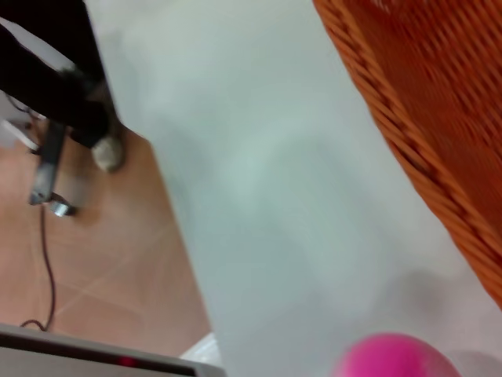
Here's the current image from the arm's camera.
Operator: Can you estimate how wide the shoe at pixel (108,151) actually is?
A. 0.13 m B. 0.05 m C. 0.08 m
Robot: A. 0.13 m
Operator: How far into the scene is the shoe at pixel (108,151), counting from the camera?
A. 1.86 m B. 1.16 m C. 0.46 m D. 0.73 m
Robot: A. 1.86 m
